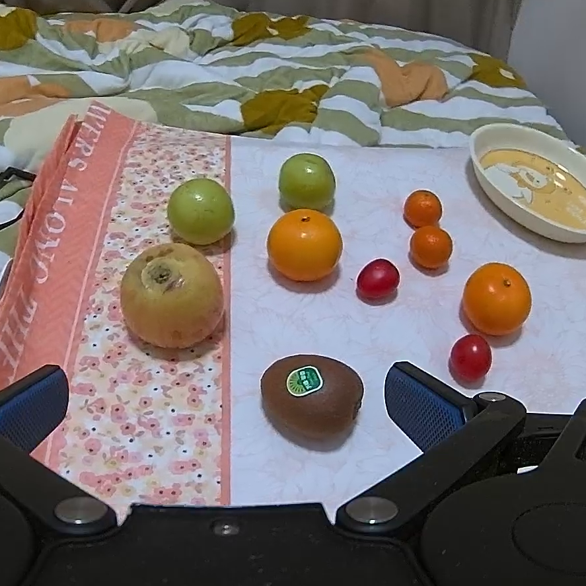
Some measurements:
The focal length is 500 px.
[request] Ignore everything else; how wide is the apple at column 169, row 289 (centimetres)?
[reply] 6.7 centimetres
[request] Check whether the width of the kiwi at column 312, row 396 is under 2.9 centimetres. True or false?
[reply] false
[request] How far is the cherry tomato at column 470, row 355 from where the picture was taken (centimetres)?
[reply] 30.9 centimetres
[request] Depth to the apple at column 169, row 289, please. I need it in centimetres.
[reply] 30.9 centimetres
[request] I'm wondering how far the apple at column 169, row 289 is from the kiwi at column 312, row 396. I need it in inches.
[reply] 4.3 inches
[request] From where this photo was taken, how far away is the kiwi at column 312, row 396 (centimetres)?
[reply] 27.4 centimetres
